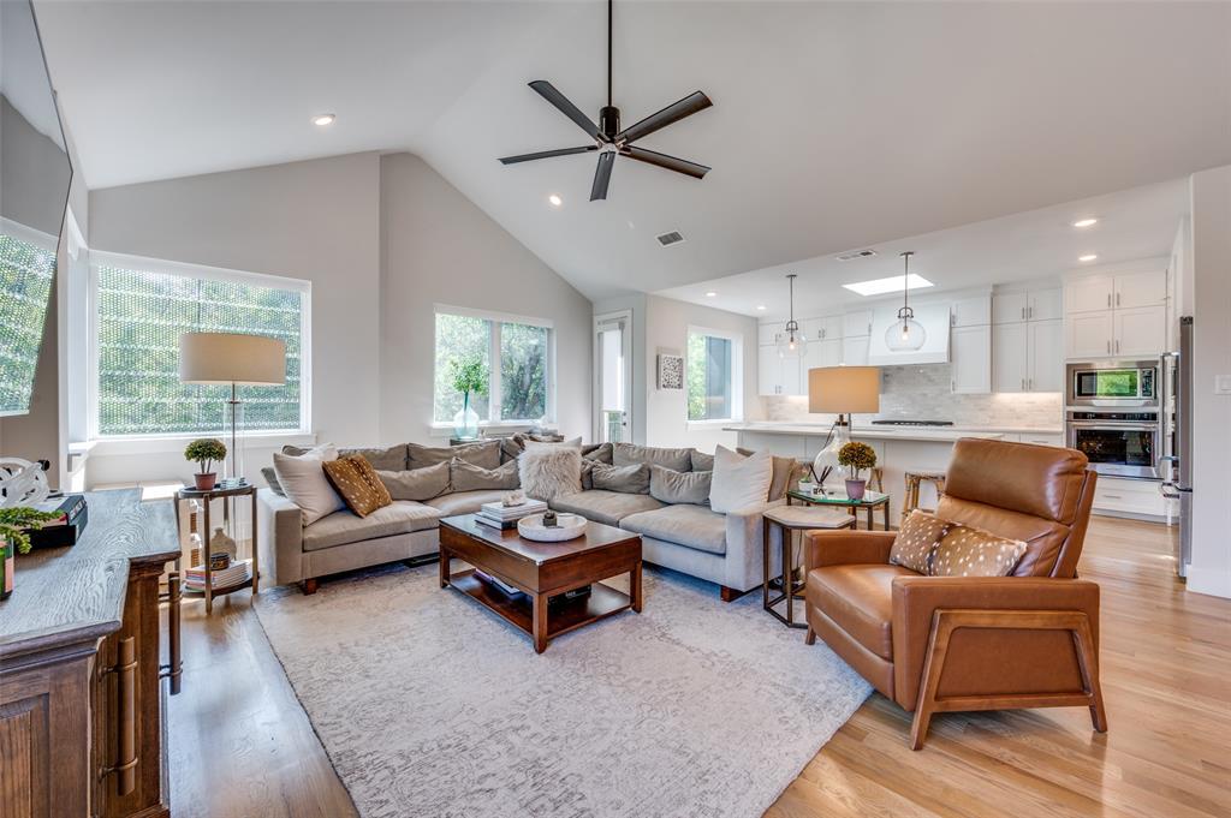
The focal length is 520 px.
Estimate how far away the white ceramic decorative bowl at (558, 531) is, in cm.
283.8
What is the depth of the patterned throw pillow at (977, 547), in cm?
210.1
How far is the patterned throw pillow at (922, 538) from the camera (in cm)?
236.7
